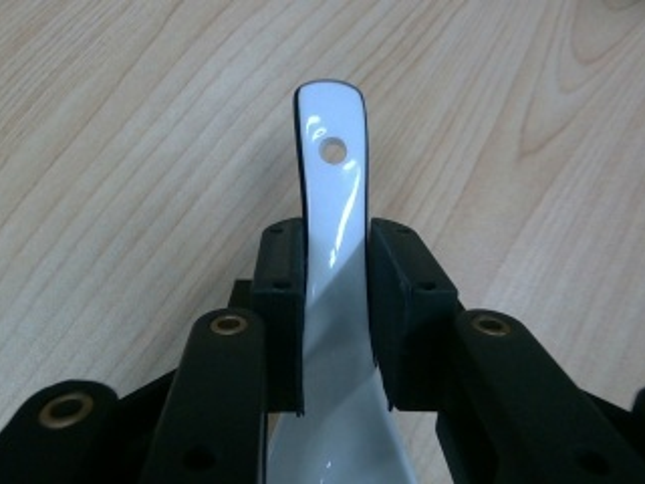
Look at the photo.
From the look of it, the white ceramic spoon seen at (333,190) is 9.7 cm from the camera.
Between pixel (633,93) and pixel (283,204), the one that lies farther from the camera is pixel (633,93).
Pixel (444,238) appears at a camera distance of 13.3 cm.
The camera depth at pixel (595,317) is 13.1 cm.
Looking through the camera, pixel (575,97) is about 15.4 cm away.
